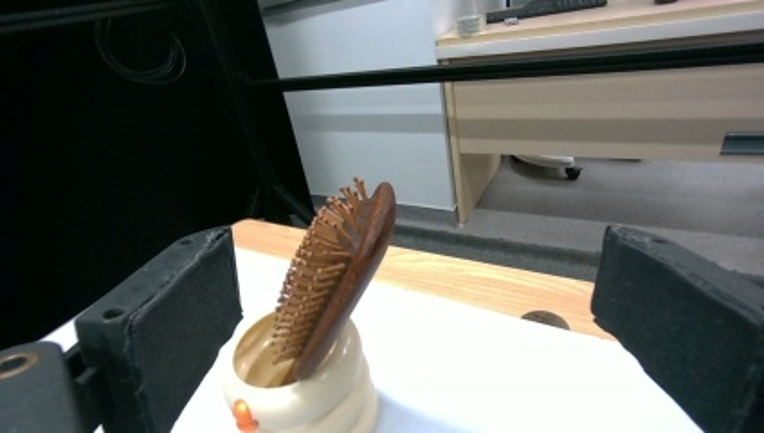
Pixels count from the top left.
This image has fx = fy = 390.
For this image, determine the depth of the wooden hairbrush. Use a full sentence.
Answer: The depth at the wooden hairbrush is 19.8 cm.
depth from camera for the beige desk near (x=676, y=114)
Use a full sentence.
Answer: The beige desk near (x=676, y=114) appears at a camera distance of 110.1 cm.
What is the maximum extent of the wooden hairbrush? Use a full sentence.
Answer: Measured along its longest side, the wooden hairbrush is about 10.9 cm.
